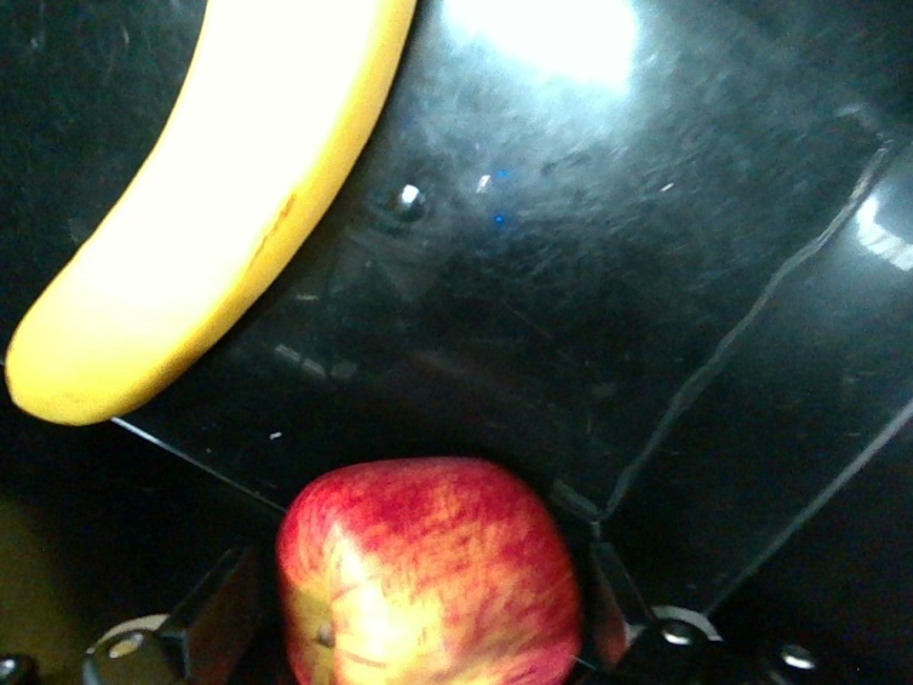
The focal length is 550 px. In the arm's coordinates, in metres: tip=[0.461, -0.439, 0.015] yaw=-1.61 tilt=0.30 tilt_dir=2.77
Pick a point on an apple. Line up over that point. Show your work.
Apple: pixel (430, 572)
Spot straight below the gripper: (435, 516)
Offset right in the image ≈ 0.008 m
Offset up in the image ≈ 0.030 m (as if seen from straight overhead; perspective puts the point's pixel below the landing spot)
Image right, in the arm's axes = (cos(yaw), sin(yaw)) = (cos(-1.61), sin(-1.61)) = (-0.039, -0.999)
Image up, in the arm's axes = (-sin(yaw), cos(yaw)) = (0.999, -0.039)
Move = offset right × image right + offset up × image up = 0.008 × (-0.039, -0.999) + 0.030 × (0.999, -0.039) = (0.030, -0.009) m
Goal = tip + move = (0.461, -0.439) + (0.030, -0.009) = (0.491, -0.448) m
Distance to move = √(0.030² + (-0.009)²) = 0.031 m
Lined up before moving (within 0.02 m)? 0.031 ≥ 0.02, so no
